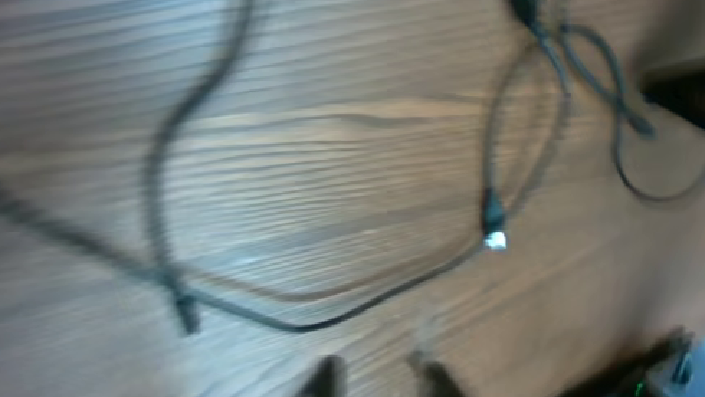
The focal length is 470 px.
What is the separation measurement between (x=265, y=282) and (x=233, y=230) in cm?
4.1

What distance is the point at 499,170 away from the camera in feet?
1.090

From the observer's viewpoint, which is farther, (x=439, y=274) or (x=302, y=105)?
(x=439, y=274)

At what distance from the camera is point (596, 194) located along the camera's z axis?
1.305 feet

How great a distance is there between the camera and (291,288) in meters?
0.291

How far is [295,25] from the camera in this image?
232mm

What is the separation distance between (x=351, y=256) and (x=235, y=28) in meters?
0.151

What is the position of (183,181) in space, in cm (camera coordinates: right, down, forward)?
(-8.3, -0.8, 23.7)

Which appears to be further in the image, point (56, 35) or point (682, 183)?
point (682, 183)

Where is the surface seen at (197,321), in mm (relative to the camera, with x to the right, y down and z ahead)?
(-88, 70, 271)

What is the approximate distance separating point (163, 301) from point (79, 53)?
5.03 inches

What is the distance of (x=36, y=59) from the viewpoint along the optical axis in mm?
194

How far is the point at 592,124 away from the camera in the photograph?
359 millimetres

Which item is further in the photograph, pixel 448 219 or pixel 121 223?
pixel 448 219

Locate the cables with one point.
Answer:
(379, 299)

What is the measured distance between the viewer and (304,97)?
24.7cm

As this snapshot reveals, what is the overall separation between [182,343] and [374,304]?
4.98 inches

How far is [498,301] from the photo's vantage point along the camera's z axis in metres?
0.393
